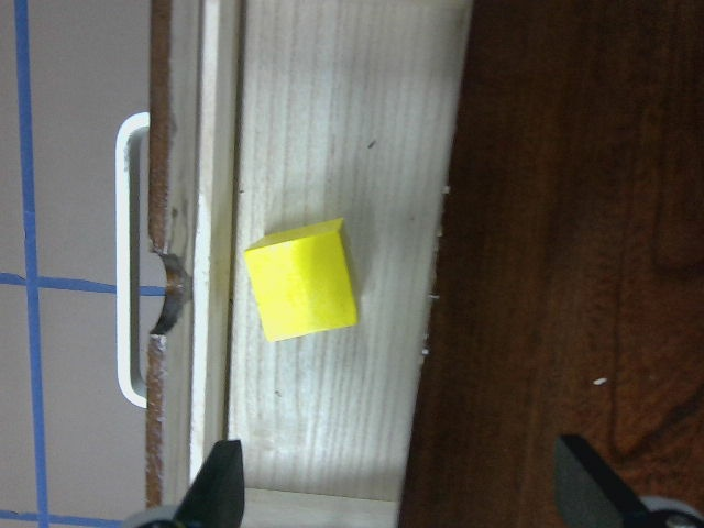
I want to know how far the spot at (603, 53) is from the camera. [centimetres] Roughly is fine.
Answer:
Its depth is about 20 centimetres.
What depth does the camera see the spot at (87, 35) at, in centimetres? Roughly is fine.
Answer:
The spot at (87, 35) sits about 39 centimetres away.
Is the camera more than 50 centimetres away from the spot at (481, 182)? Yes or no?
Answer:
no
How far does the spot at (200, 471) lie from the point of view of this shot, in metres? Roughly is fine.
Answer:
The depth is 0.13 metres.
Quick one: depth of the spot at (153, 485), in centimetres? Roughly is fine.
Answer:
About 25 centimetres.
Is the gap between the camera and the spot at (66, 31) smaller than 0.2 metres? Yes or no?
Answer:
no
